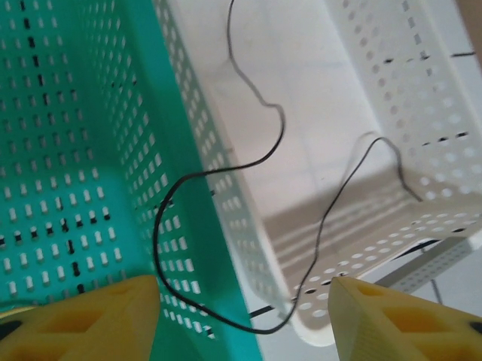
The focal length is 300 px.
Question: Is there more horizontal room between the white basket at (422, 113) and the left edge of the photo than between it and the right edge?
Answer: Yes.

Question: After exchanging the two side halves of this picture, would the left half contain the part of the teal basket at (90, 113)?
Answer: No.

